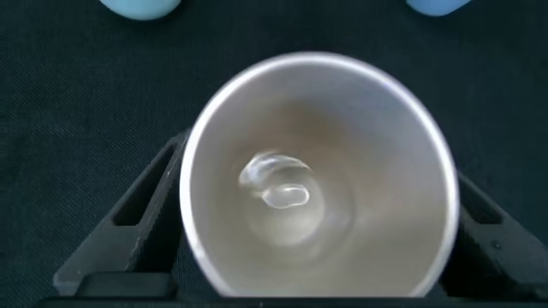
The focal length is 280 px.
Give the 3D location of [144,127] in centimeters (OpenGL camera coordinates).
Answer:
(-8.2, 1.6, -18.1)

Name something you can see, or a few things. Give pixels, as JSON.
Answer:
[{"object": "cup", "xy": [360, 128]}, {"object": "little water", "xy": [278, 190]}]

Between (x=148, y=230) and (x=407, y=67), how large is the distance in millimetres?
201

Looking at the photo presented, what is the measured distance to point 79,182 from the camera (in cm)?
16.9

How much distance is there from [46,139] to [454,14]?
1.006ft

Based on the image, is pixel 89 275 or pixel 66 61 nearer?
pixel 89 275

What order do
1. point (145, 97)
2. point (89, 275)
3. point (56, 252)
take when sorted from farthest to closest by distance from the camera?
point (145, 97) → point (56, 252) → point (89, 275)

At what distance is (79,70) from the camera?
189mm

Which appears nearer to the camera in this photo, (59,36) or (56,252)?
(56,252)

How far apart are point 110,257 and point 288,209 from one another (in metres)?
0.08

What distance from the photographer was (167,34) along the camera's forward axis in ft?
0.66

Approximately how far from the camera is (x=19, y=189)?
16.6cm

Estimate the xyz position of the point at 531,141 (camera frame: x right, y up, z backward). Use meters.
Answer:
(0.183, 0.008, -0.191)

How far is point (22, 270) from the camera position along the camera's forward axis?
0.15 m

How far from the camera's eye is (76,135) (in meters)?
0.18

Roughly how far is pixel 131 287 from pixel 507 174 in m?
0.23

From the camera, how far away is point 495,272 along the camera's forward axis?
6.8 cm

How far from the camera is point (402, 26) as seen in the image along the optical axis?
209 millimetres
